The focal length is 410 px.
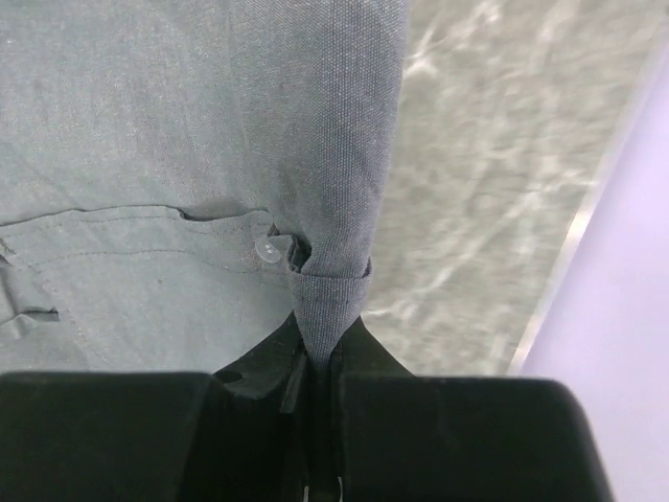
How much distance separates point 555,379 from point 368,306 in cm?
29.0

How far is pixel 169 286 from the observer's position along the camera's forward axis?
22.2 cm

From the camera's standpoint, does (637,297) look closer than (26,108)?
No

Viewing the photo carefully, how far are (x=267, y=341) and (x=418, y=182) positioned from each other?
0.799ft

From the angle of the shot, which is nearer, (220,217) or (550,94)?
(220,217)

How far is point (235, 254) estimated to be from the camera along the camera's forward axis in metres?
0.214

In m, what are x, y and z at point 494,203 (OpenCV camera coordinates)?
(0.134, -0.040, 0.362)

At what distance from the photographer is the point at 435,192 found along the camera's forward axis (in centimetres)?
32.6

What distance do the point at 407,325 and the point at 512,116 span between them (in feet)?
0.647

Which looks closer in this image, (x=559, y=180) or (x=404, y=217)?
(x=404, y=217)

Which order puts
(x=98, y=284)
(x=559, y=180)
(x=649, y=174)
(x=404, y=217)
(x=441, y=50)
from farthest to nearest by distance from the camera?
(x=649, y=174) > (x=559, y=180) > (x=404, y=217) > (x=441, y=50) > (x=98, y=284)

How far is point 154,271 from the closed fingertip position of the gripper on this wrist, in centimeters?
11.7

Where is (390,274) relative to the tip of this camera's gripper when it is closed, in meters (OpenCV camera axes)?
(0.044, 0.002, 0.185)

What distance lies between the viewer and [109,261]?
0.213 metres

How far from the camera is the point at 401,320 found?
0.358 meters

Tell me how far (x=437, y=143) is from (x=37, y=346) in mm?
289

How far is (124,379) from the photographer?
0.035m

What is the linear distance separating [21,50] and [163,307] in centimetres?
13.4

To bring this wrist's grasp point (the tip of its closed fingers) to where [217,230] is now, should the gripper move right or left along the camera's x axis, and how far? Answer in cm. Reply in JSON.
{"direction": "left", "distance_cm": 5.8}

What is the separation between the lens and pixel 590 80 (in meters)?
0.365

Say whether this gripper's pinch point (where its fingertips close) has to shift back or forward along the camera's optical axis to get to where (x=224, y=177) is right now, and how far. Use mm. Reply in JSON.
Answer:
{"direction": "forward", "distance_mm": 47}

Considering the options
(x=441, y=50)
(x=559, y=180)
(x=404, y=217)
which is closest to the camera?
(x=441, y=50)

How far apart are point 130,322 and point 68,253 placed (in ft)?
0.158

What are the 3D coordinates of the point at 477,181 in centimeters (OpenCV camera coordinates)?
(11.2, -5.6, 34.3)

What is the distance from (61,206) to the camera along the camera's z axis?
0.652ft

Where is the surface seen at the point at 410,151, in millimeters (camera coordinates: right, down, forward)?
(50, -72, 303)

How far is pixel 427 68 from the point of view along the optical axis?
285mm
